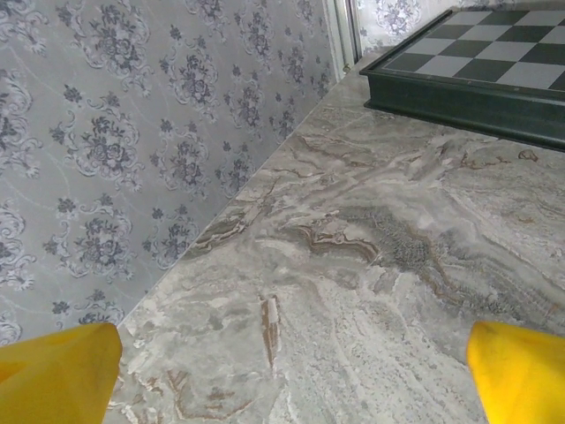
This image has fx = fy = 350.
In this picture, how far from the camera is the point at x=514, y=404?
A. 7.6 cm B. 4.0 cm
A.
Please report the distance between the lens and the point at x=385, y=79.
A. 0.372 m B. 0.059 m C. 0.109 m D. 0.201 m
A.
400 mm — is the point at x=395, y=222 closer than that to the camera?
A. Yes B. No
A.
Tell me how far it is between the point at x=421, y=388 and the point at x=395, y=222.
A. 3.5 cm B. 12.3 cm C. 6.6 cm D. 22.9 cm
B.
